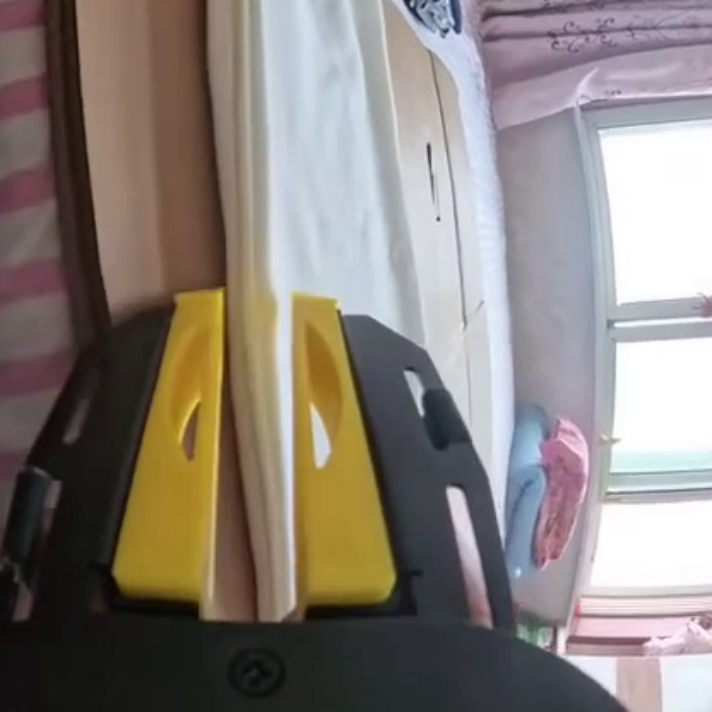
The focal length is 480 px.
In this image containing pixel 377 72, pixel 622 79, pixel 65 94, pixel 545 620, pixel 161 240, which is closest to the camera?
pixel 65 94

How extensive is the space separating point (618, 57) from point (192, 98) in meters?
2.959

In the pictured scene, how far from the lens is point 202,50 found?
255 millimetres

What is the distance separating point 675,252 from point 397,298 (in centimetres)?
322.3

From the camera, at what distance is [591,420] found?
3101 millimetres

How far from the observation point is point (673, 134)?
269.7cm

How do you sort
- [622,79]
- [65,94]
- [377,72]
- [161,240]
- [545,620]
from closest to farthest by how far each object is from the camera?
[65,94] → [161,240] → [377,72] → [622,79] → [545,620]

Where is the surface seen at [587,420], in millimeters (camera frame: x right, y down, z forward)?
(1569, 450, 3103)

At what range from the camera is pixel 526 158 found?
2760 mm

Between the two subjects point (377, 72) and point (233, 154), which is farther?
point (377, 72)

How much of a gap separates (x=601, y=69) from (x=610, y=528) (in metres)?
3.215

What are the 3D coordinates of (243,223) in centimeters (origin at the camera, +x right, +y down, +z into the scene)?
(-6.3, -7.5, 26.0)

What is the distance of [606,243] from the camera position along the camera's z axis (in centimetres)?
287.6

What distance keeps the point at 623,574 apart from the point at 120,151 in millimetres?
4608

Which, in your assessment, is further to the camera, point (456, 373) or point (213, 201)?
point (456, 373)

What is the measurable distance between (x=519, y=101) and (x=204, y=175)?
2.803 m

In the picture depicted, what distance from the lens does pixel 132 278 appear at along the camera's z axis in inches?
8.75

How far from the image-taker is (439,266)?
884 mm

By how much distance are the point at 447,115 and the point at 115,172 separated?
3.462 ft

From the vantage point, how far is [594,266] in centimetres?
285.7

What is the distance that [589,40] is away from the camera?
2238 millimetres

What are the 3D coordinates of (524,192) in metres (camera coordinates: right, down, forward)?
(1.080, -0.978, 2.831)

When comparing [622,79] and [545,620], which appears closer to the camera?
[622,79]
